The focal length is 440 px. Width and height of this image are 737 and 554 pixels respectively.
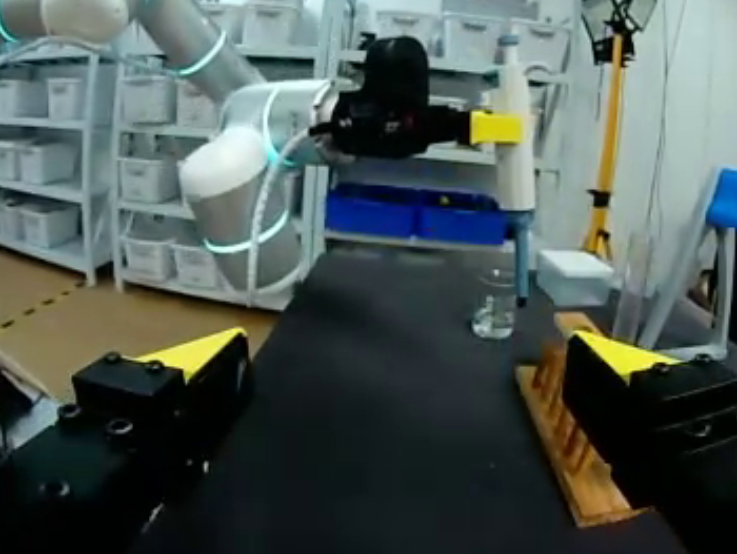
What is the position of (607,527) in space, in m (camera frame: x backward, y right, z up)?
(-0.266, 0.170, -0.204)

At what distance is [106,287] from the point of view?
2.401 metres

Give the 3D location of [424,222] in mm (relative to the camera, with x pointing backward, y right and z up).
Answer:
(-2028, 256, 251)

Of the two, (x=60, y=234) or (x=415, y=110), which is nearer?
(x=415, y=110)

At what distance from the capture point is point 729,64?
205.2 cm

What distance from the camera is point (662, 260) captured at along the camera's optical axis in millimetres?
2504

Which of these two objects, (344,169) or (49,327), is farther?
(344,169)

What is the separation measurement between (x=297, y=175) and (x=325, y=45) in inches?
25.88

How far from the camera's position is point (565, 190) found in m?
2.415

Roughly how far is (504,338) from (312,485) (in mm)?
368

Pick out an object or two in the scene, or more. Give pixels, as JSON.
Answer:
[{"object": "small clear glass beaker", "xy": [495, 308]}]

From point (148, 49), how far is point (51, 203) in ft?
4.645

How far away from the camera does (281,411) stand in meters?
0.416

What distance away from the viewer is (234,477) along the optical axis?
1.054 feet

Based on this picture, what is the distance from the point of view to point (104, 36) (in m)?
0.468

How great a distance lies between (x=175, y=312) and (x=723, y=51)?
3859 mm

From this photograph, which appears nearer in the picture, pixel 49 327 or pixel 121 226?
pixel 49 327

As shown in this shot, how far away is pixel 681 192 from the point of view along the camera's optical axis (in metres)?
2.364
